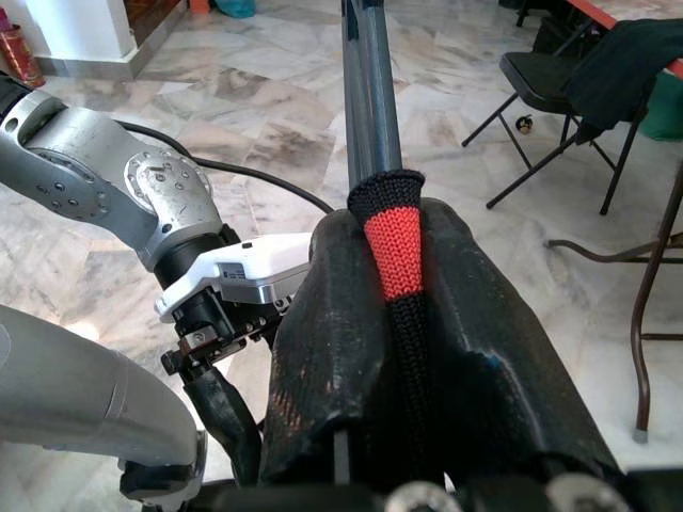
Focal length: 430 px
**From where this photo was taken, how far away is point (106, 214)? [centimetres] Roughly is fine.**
Somewhere near 26 cm.

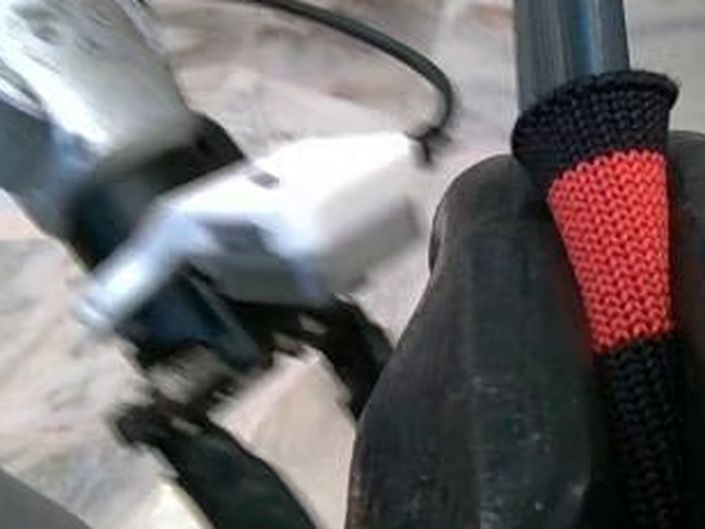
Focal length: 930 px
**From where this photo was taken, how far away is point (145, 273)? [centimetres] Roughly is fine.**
Somewhere near 23 cm.

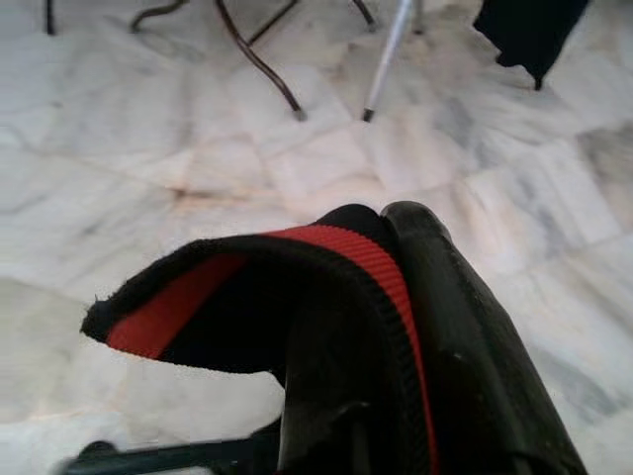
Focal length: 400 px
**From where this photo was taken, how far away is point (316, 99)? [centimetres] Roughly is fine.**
Somewhere near 99 cm.

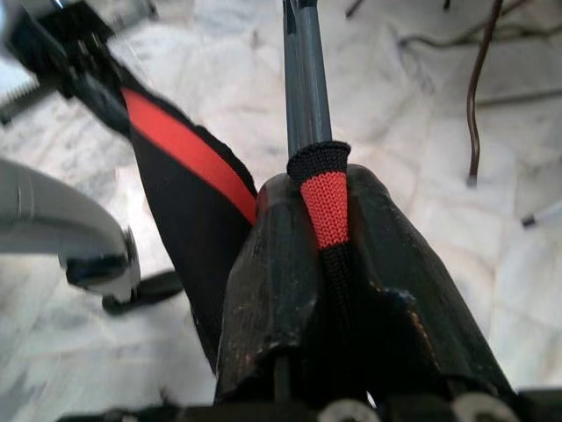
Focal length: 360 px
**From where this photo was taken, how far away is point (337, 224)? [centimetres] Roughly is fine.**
Somewhere near 7 cm.

